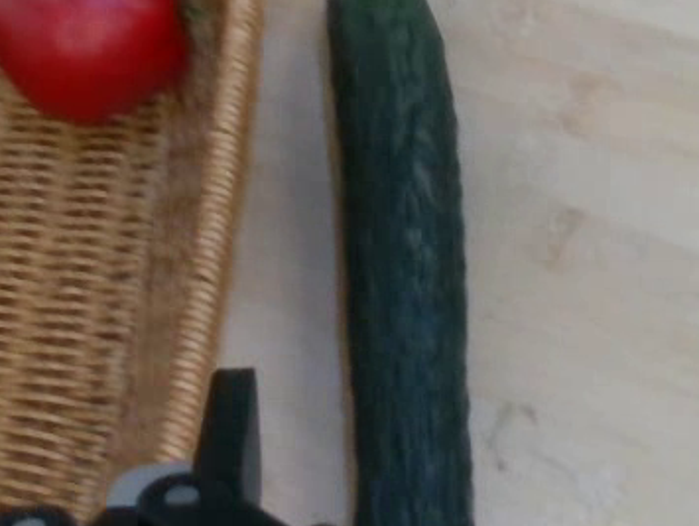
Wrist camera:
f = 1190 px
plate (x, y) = plate not found
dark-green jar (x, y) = can't see any dark-green jar
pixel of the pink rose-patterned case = not in view
the spot at (390, 507) distance to camera (centimetres) = 32.6
cucumber (x, y) = (404, 296)
the spot at (560, 0) observed depth (centimetres) = 42.9
